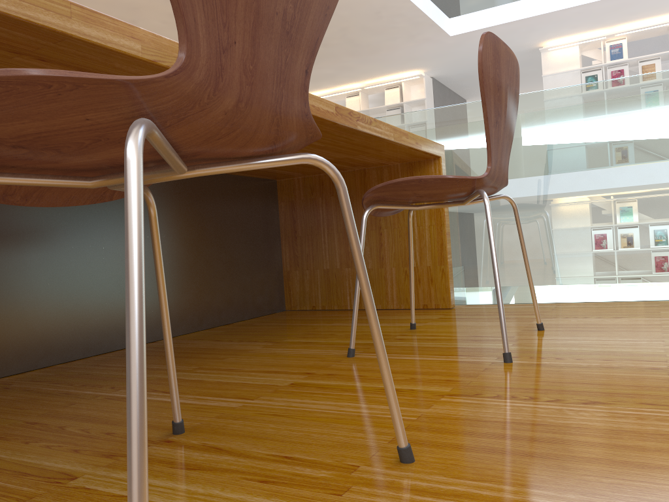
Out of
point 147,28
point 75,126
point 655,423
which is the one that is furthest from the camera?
point 147,28

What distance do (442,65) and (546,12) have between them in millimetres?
1913

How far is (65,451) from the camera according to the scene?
81 cm

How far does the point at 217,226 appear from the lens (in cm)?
211

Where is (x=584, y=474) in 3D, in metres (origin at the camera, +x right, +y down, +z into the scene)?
(0.27, 0.24, 0.61)

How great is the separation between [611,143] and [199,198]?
1442 millimetres

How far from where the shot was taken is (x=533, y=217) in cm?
211

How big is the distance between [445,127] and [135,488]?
80.9 inches

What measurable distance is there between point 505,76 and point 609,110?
0.89m

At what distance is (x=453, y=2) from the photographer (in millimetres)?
7234

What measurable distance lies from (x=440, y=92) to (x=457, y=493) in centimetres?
916

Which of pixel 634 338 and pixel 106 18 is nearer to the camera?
pixel 106 18

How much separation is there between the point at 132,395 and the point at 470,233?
1963 millimetres

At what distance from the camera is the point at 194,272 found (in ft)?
6.53

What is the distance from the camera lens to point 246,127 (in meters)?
0.53

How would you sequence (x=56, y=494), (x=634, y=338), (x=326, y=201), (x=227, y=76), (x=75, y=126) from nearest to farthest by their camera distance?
(x=75, y=126)
(x=227, y=76)
(x=56, y=494)
(x=634, y=338)
(x=326, y=201)

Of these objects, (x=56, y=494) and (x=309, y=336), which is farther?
(x=309, y=336)

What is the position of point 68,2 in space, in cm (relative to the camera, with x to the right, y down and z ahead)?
(-35, -33, 76)

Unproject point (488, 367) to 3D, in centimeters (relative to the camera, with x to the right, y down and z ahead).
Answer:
(30, 23, 114)

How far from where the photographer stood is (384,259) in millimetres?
2241

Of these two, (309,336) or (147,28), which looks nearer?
(309,336)

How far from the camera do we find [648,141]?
195cm

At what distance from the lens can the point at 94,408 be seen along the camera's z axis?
3.39 ft
